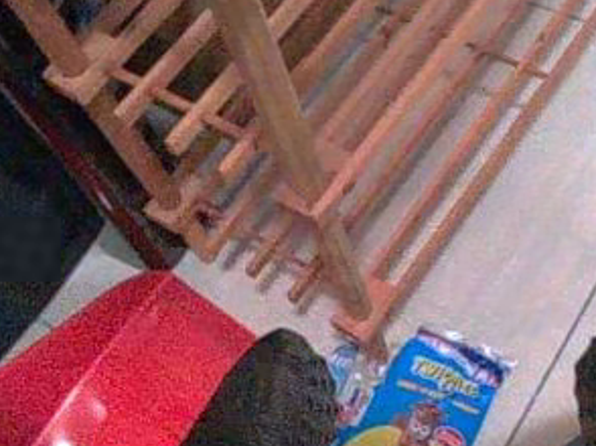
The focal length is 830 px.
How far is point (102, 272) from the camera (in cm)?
83.8
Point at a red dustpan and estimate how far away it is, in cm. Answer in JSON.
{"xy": [71, 430], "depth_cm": 77.1}
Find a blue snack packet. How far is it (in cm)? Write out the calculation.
Pixel: (414, 434)
Endpoints: (377, 386), (475, 435)
Size in pixels = √((475 - 377)² + (435 - 386)²) = 110 px
Real size ≈ 9.2 cm
Distance from the camera = focal length × real size / size in pixels = 830 × 9.2 / 110 = 69.4 cm
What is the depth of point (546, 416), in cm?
72.5
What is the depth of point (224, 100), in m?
0.54
